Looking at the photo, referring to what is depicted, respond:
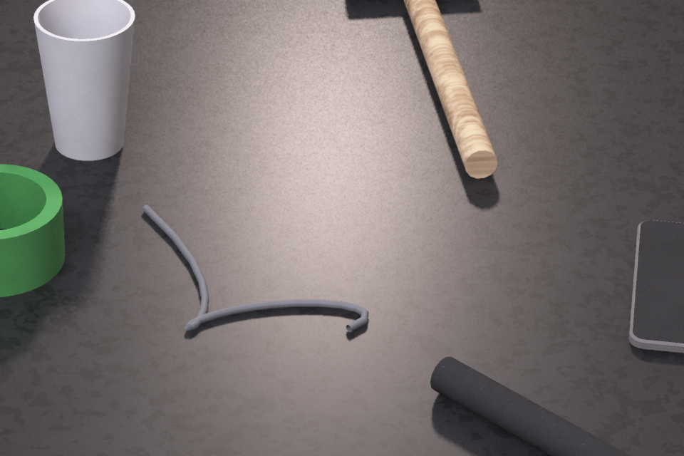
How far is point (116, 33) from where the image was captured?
1.83 meters

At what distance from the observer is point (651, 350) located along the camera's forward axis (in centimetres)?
170.1

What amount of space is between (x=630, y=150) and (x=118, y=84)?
394mm

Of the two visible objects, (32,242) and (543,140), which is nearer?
(32,242)

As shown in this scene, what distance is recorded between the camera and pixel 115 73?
6.066ft

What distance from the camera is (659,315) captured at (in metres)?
1.72

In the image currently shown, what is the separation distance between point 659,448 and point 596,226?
0.26 metres

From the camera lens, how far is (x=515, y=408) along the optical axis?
160.5 cm

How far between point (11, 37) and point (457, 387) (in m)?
0.60

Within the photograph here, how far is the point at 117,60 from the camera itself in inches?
72.57

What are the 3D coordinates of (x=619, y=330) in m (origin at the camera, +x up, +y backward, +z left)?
(-0.070, -1.720, -0.191)

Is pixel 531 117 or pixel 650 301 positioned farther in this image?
pixel 531 117

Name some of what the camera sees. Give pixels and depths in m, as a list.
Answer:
- cup (86, 73): 1.837 m

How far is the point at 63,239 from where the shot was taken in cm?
177.0

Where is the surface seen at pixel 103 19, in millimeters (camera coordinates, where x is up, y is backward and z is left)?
(157, -1886, 179)

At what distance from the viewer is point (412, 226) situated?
1822 millimetres

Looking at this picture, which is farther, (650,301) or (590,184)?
(590,184)

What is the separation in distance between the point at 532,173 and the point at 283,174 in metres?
0.19
